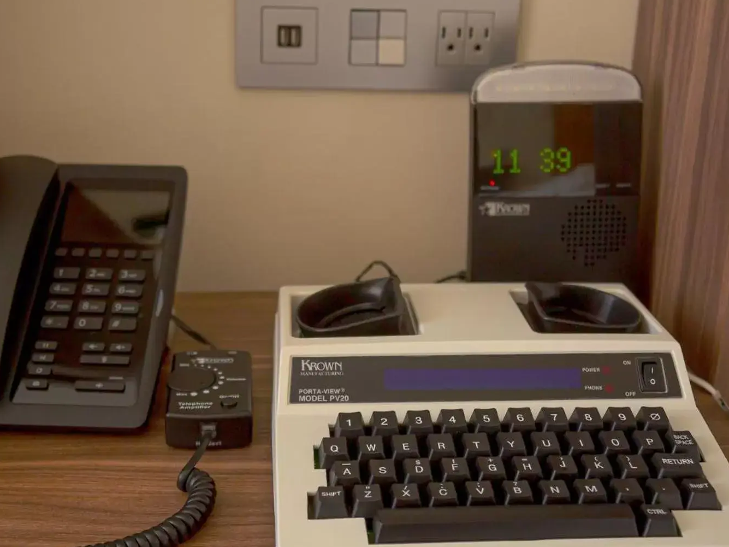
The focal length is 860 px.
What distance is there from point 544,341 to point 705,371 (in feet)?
0.58

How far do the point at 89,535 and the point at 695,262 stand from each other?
1.88 ft

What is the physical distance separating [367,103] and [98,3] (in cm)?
31

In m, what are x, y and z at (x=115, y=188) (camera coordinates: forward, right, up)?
(0.81, -0.24, 0.08)

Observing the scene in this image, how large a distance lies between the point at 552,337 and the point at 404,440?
0.18m

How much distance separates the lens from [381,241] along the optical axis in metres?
1.03

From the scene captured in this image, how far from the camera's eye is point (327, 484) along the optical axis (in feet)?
1.96

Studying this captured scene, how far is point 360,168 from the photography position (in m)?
0.99

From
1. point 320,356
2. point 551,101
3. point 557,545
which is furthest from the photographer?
point 551,101

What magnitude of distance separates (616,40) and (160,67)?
51 centimetres

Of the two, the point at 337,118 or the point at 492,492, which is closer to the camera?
the point at 492,492

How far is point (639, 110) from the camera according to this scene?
880 millimetres

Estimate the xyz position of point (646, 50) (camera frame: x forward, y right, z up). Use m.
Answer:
(0.93, 0.30, 0.24)

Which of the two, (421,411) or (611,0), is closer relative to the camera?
(421,411)

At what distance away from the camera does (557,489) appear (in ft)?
1.93

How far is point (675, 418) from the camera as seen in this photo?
696 mm

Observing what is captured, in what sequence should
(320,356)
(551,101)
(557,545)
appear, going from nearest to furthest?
(557,545) < (320,356) < (551,101)

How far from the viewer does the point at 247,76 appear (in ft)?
3.07

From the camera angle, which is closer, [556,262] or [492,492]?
[492,492]

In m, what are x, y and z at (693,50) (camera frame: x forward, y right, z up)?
(0.80, 0.30, 0.20)

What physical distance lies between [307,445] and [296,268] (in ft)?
1.38

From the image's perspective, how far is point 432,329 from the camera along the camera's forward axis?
0.75 m

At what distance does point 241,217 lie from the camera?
1.00 meters
